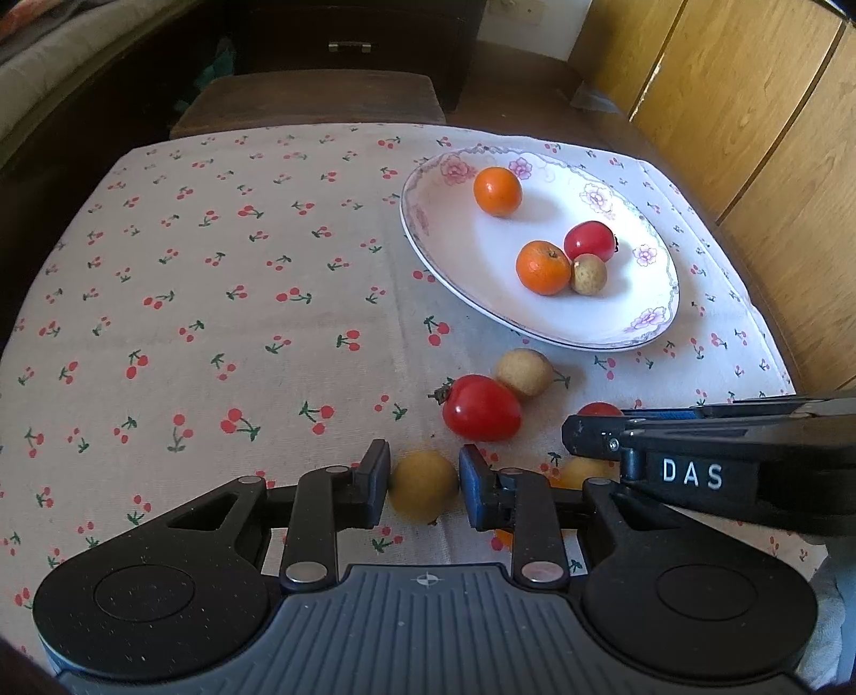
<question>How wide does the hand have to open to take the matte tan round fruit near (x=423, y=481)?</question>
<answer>2.5 cm</answer>
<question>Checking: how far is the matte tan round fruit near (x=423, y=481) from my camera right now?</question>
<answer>13.9 cm</answer>
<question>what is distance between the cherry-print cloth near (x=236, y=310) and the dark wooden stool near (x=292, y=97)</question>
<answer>28.8 cm</answer>
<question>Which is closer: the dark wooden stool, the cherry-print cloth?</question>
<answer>The cherry-print cloth</answer>
